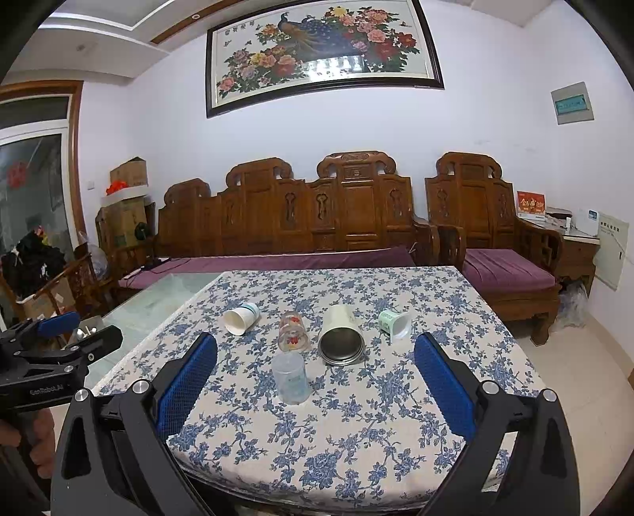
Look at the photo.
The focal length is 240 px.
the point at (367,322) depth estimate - 23.7in
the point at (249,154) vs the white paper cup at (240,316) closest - The white paper cup at (240,316)
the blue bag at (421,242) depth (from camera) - Not in the image
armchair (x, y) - (507,274)
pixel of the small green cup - (394,324)
